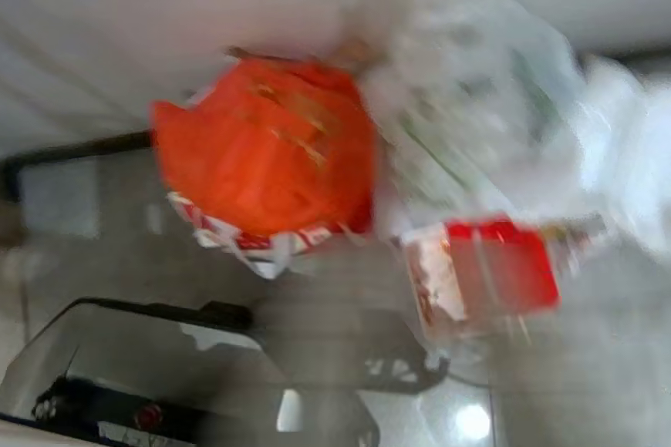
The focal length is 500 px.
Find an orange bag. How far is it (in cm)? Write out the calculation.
Pixel: (267, 151)
Edges: (157, 150), (374, 144)
Span in the image = sqrt((374 - 157)**2 + (150 - 144)**2) = 217 px
Real span ~ 24.6 cm
Depth = focal length * real span / span in the image = 500 * 24.6 / 217 = 56.7 cm
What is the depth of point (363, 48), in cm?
57.8
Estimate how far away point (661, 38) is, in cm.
69.5
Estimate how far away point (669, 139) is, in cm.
62.0
